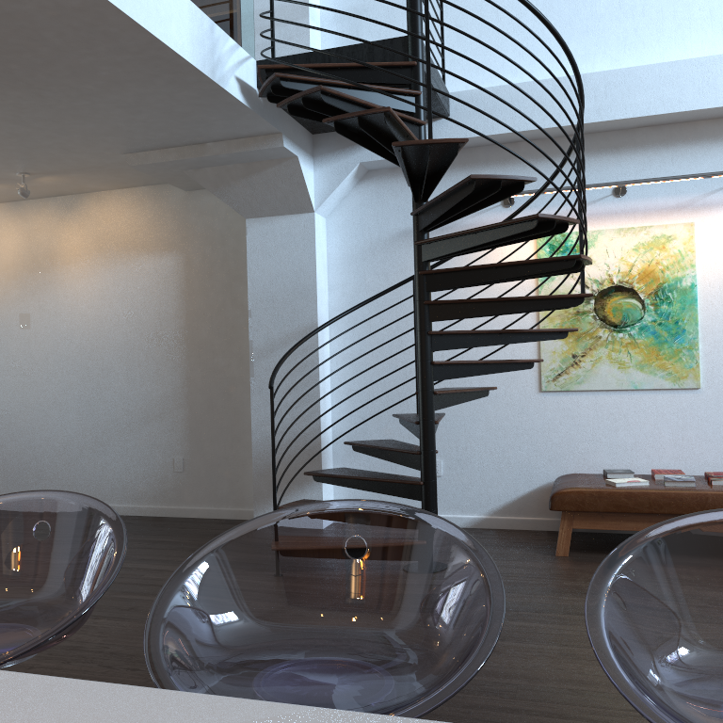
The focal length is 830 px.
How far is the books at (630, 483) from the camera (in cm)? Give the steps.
Edge pixels: (607, 483), (649, 482)
Real span: about 28.5 cm
Apparent span = sqrt((649 - 607)^2 + (483 - 482)^2) = 42 px
Depth = focal length * real span / apparent span = 830 * 28.5 / 42 = 563.2 cm
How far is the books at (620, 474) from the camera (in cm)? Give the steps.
Edge pixels: (602, 474), (634, 474)
Real span: about 22.6 cm
Apparent span = 634 - 602 = 32 px
Depth = focal length * real span / apparent span = 830 * 22.6 / 32 = 586.2 cm
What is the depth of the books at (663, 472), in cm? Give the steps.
Edge pixels: (651, 473), (684, 473)
Real span: about 23.2 cm
Apparent span = 684 - 651 = 33 px
Depth = focal length * real span / apparent span = 830 * 23.2 / 33 = 583.5 cm
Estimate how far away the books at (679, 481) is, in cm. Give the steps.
Edge pixels: (663, 481), (695, 481)
Real span: about 21.1 cm
Apparent span = 695 - 663 = 32 px
Depth = focal length * real span / apparent span = 830 * 21.1 / 32 = 547.3 cm
